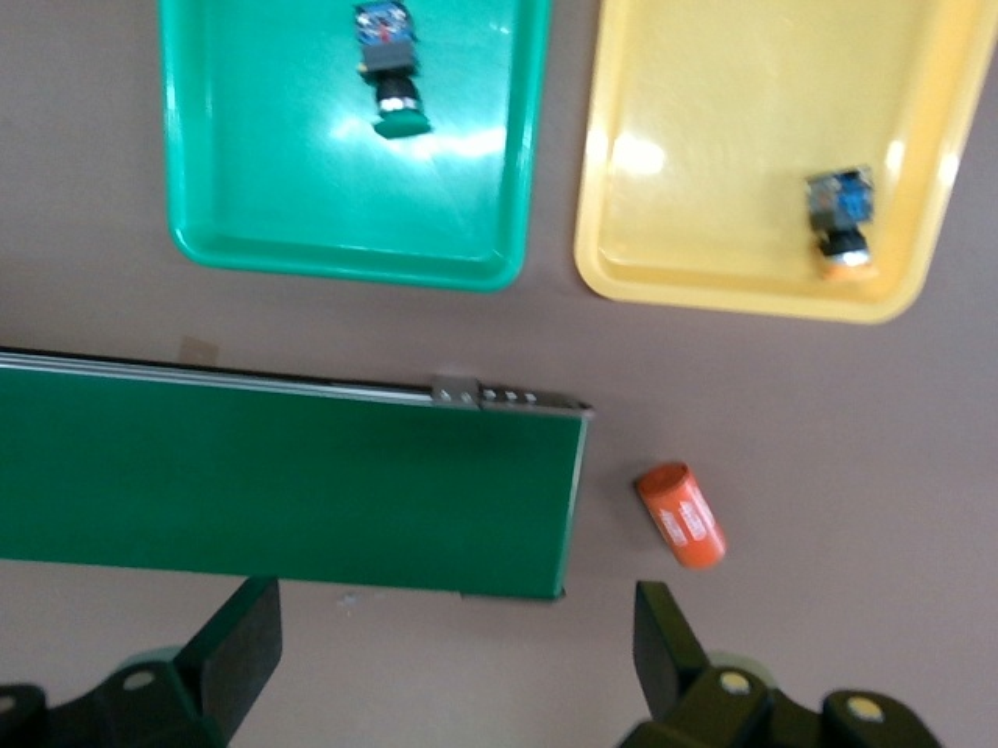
Query: Hit the yellow tray near x=729, y=100 sideways toward the farthest side edge of the frame. Which way is that, right or left?
Result: Left.
Query: If you kept only the pixel columns with index above width / 2, would the orange cylinder near x=671, y=494 still be visible?
Result: Yes.
Query: One statement says the orange cylinder near x=671, y=494 is right of the image centre; another says it is left. Which should be rejected, the second or the first?
Result: The second.
